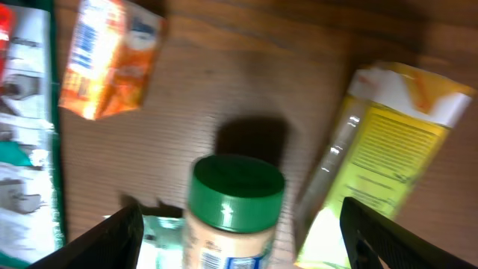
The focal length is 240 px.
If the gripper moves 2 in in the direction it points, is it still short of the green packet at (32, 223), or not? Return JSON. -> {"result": true}
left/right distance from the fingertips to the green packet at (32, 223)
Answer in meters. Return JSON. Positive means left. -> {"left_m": 0.20}
